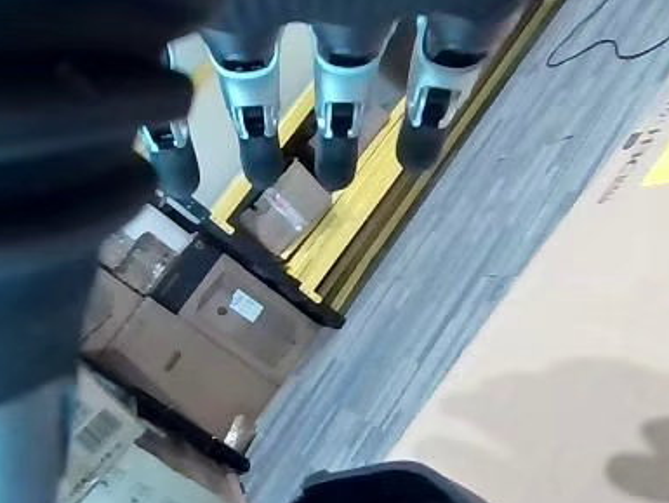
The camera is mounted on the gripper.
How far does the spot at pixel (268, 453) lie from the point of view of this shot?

148.0 cm.

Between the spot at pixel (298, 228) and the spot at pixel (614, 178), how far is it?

138.8 cm.

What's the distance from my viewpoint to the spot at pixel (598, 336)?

21.4 cm.

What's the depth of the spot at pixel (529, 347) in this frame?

23.7 cm.

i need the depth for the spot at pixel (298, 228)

165.6 cm.

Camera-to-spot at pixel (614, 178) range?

29.1 cm.

